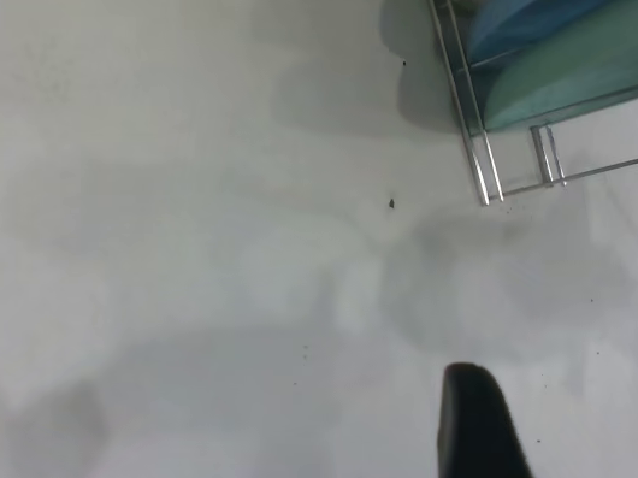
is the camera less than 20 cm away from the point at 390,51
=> no
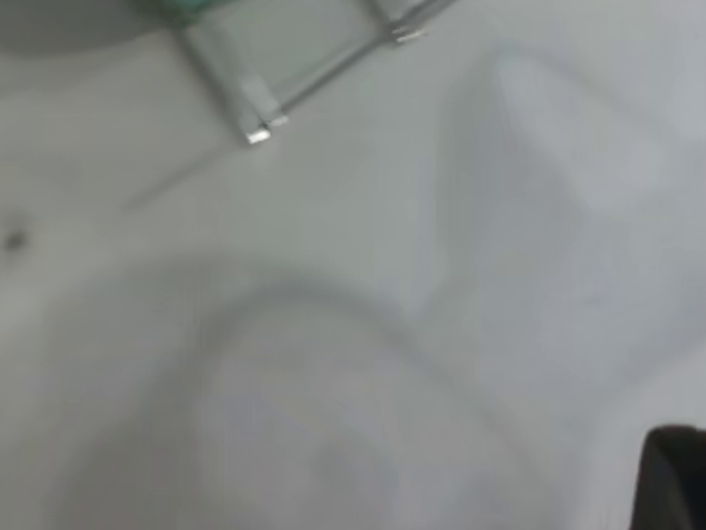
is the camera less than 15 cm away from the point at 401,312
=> no
